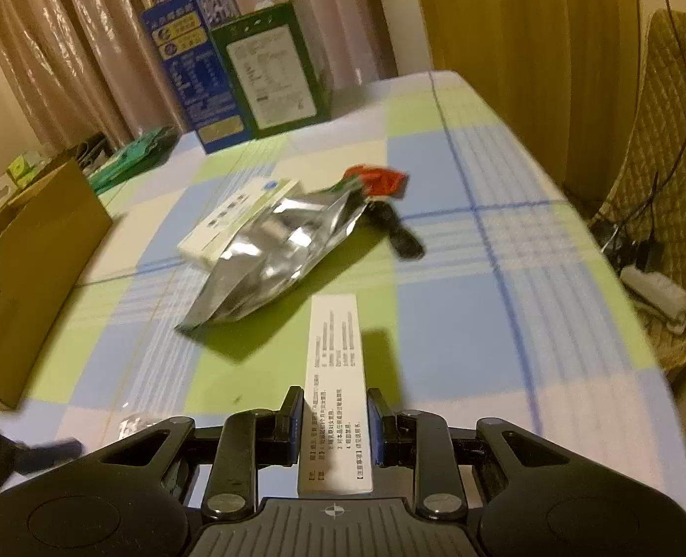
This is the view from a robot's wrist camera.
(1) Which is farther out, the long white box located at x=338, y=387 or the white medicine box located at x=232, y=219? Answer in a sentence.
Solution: Given the long white box located at x=338, y=387 and the white medicine box located at x=232, y=219, the farther one from the lens is the white medicine box.
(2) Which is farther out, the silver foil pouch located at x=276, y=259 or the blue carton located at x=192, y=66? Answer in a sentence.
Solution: Given the silver foil pouch located at x=276, y=259 and the blue carton located at x=192, y=66, the farther one from the lens is the blue carton.
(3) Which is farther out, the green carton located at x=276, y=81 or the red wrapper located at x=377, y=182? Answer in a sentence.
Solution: Given the green carton located at x=276, y=81 and the red wrapper located at x=377, y=182, the farther one from the lens is the green carton.
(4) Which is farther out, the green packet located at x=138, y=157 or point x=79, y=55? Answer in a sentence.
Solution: Given the green packet located at x=138, y=157 and point x=79, y=55, the farther one from the lens is point x=79, y=55.
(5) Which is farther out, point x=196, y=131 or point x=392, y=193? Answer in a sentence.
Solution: Given point x=196, y=131 and point x=392, y=193, the farther one from the lens is point x=196, y=131.
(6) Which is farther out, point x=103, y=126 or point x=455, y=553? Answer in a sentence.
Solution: Given point x=103, y=126 and point x=455, y=553, the farther one from the lens is point x=103, y=126.
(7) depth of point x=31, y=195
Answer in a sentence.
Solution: From where the picture was taken, point x=31, y=195 is about 17.1 in away.
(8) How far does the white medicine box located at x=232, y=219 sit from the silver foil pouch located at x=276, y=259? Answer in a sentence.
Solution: The actual distance between the silver foil pouch located at x=276, y=259 and the white medicine box located at x=232, y=219 is close to 4.0 in.
